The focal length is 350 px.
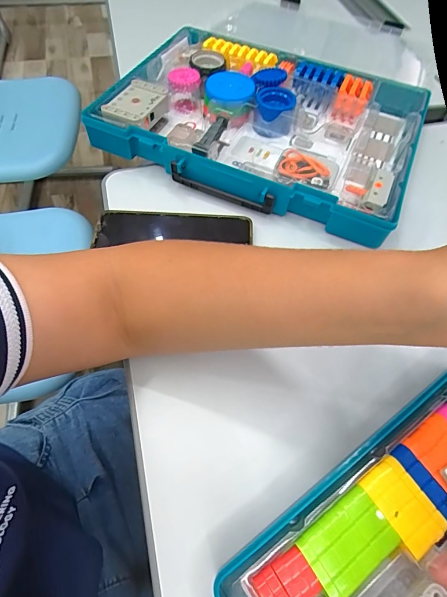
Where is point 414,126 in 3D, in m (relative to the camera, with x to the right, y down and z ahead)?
(0.220, -0.198, 0.405)

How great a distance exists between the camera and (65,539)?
302mm

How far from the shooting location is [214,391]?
0.965ft

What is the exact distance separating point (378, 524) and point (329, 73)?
1.564 ft

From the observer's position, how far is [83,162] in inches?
52.81

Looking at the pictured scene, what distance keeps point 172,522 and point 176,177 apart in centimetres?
32.5

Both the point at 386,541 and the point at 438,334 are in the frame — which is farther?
the point at 386,541

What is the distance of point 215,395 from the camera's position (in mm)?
293

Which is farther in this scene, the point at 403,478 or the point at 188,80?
the point at 188,80

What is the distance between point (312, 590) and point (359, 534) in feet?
0.135

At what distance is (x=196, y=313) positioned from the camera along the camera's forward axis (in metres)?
0.224

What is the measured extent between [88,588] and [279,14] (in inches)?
32.59

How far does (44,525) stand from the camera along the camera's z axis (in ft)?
0.972

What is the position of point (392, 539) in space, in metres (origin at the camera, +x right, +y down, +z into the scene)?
(0.102, 0.145, 0.211)

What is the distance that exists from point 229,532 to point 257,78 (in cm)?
47.2

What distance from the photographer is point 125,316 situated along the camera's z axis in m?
0.244

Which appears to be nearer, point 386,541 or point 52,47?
point 386,541

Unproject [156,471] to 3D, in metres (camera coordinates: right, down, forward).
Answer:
(-0.052, 0.132, 0.268)

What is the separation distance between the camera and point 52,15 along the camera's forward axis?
1.692 meters

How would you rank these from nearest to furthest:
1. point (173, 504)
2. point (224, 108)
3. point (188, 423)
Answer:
1. point (173, 504)
2. point (188, 423)
3. point (224, 108)

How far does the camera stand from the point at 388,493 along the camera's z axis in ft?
0.728

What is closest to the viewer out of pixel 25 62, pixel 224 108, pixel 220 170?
pixel 220 170

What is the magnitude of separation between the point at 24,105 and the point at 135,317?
3.218 ft
